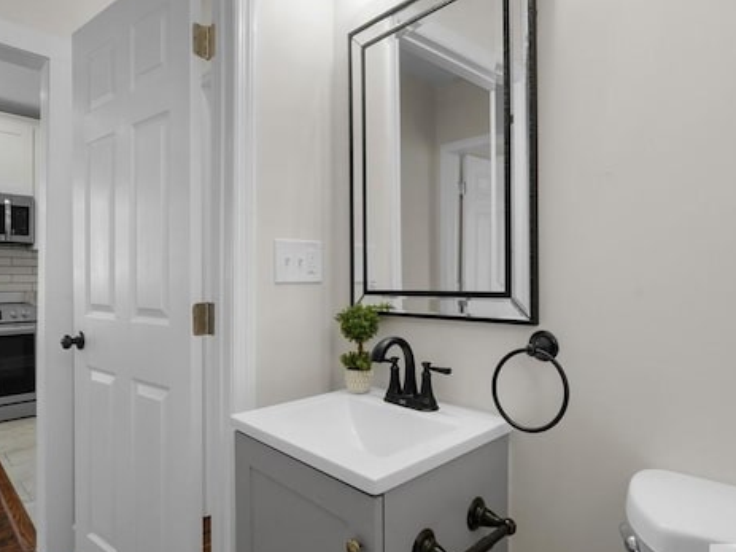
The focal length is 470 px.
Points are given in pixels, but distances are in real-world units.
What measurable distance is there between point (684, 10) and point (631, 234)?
397 millimetres

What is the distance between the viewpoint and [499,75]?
1.06m

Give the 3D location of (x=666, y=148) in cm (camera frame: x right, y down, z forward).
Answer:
(54, -23, 85)

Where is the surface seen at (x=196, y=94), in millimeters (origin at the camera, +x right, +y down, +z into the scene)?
(-482, -508, 1312)

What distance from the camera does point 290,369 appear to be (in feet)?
4.48

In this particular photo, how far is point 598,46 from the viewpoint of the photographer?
3.06ft

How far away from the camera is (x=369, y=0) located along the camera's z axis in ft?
4.56

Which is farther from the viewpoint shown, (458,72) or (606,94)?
(458,72)

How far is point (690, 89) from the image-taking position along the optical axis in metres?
0.82

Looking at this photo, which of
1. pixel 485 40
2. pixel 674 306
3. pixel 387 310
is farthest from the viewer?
pixel 387 310

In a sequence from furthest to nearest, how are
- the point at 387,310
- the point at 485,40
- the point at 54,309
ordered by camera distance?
the point at 54,309 → the point at 387,310 → the point at 485,40

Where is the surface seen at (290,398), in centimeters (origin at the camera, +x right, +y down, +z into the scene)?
(-23, 35, 136)

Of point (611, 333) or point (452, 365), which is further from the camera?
point (452, 365)

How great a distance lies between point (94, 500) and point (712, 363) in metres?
1.88

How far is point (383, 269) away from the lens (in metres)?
1.35

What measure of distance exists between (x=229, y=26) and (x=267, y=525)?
49.5 inches

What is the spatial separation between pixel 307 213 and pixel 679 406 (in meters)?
1.02

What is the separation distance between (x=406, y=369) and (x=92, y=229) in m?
1.25

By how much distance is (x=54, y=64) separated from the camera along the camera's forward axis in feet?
6.27

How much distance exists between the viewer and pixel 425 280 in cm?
125

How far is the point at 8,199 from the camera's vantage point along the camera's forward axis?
11.8 ft

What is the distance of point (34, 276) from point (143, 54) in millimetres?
3482

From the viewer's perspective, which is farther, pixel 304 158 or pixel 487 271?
pixel 304 158
